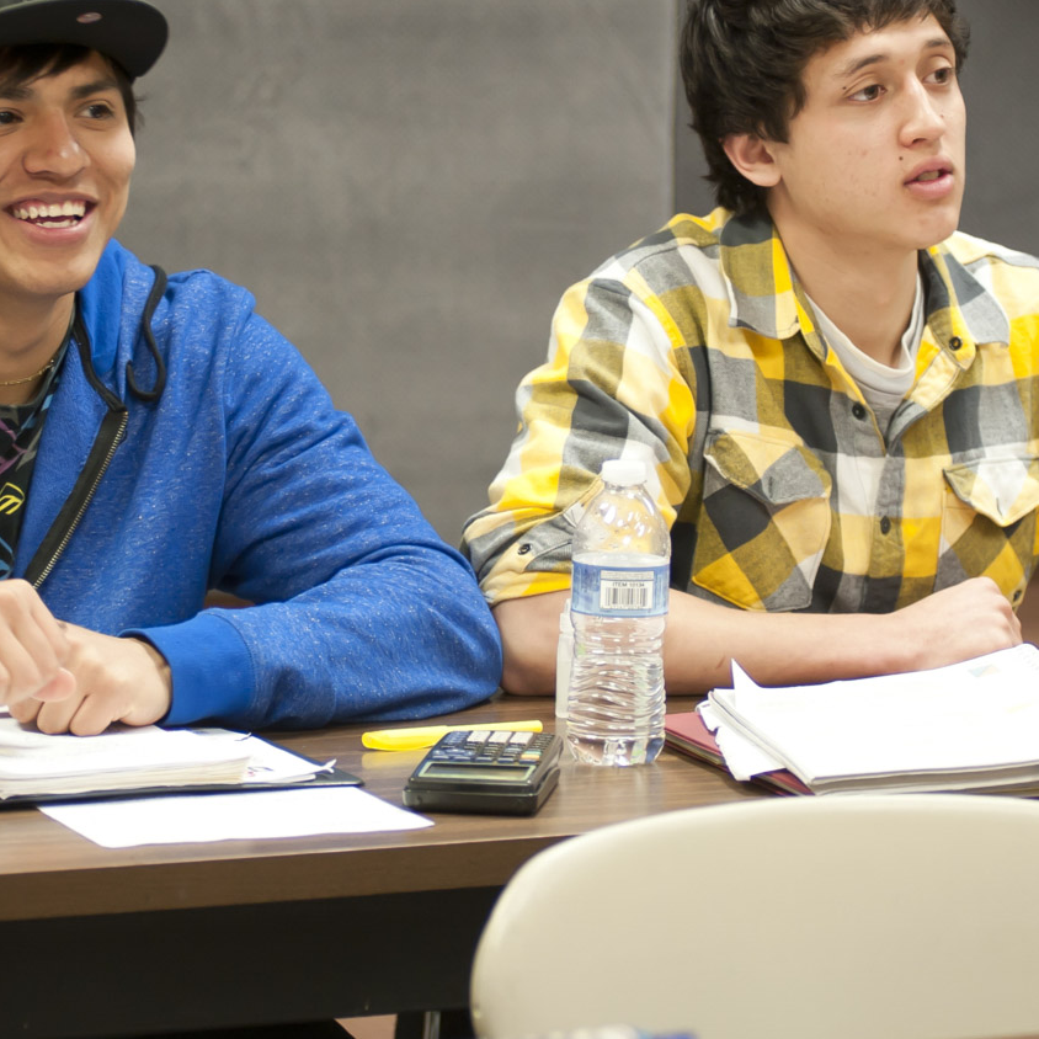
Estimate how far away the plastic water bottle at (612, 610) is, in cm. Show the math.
Edges: (623, 457), (614, 765)
Physical span: about 21.1 cm
Span in pixels = sqrt((623 - 614)^2 + (765 - 457)^2) = 308 px
Focal length: about 5820 px
Distance from the camera = focal length * physical span / span in pixels = 5820 * 21.1 / 308 = 398.7 cm
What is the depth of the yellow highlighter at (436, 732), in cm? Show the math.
Edges: (361, 743), (542, 729)
Physical span: about 12.4 cm
Span in pixels = sqrt((542 - 361)^2 + (743 - 729)^2) = 182 px
Distance from the camera = focal length * physical span / span in pixels = 5820 * 12.4 / 182 = 396.5 cm
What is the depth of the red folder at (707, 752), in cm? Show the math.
Edges: (666, 717), (807, 795)
Physical span: about 11.0 cm
Span in pixels = sqrt((807 - 666)^2 + (795 - 717)^2) = 161 px
Distance from the camera = focal length * physical span / span in pixels = 5820 * 11.0 / 161 = 397.6 cm
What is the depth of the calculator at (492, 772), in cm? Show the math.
Edges: (410, 776), (558, 781)
Physical span: about 9.8 cm
Span in pixels = sqrt((558 - 410)^2 + (781 - 776)^2) = 148 px
Distance from the camera = focal length * physical span / span in pixels = 5820 * 9.8 / 148 = 385.4 cm
